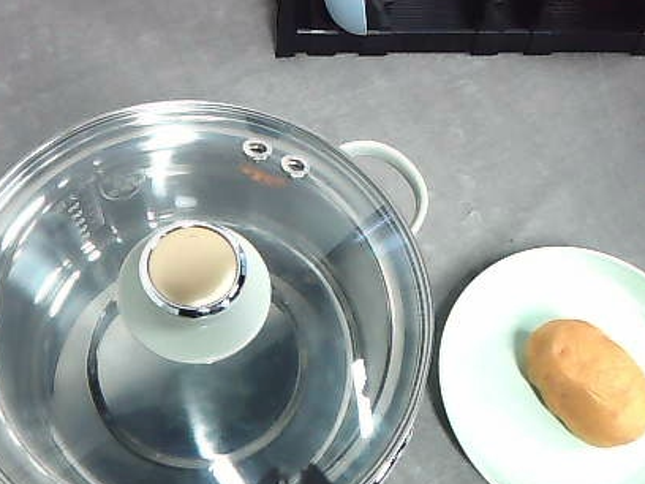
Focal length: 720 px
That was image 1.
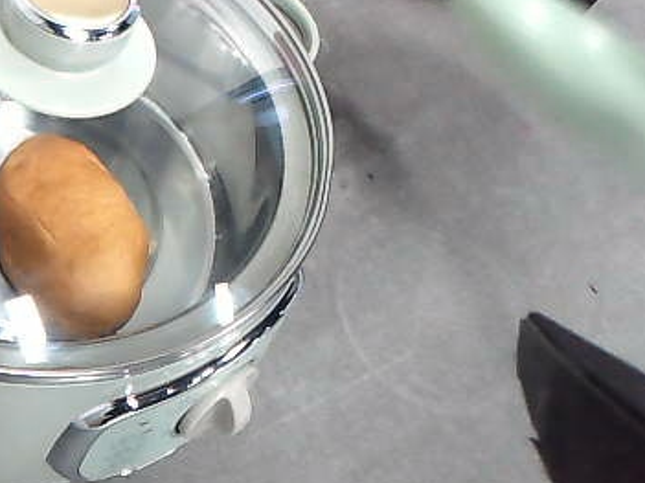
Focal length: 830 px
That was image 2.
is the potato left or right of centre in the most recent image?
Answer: left
